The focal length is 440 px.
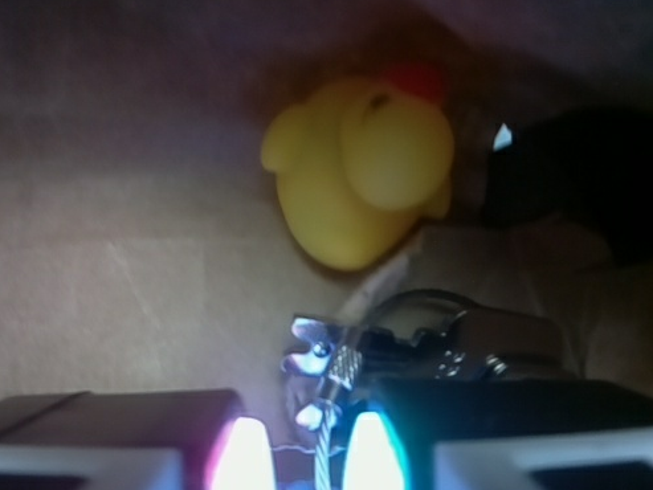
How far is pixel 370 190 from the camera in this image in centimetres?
6.8

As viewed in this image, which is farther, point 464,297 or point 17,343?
point 464,297

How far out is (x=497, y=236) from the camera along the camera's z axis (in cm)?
9.0

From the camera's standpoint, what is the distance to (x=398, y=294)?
0.084 metres

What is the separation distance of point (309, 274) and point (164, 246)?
2.7 centimetres

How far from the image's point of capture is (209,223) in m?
0.079

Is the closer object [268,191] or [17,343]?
[17,343]

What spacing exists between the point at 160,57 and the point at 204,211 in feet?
0.088

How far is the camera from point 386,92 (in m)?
0.067

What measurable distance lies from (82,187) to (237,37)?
0.119 ft

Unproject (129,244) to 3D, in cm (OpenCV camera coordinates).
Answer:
(-3.4, 0.0, 7.3)

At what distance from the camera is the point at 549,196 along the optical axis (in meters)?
0.087

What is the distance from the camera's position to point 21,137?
0.067 m

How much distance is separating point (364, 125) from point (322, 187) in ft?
0.039

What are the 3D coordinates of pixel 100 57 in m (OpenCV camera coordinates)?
(-0.036, -0.031, 0.068)

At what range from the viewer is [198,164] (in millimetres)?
79

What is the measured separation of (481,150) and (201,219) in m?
0.057

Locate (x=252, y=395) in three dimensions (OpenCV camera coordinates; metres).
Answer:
(-0.012, 0.025, 0.071)

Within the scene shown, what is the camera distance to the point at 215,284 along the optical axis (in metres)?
0.076
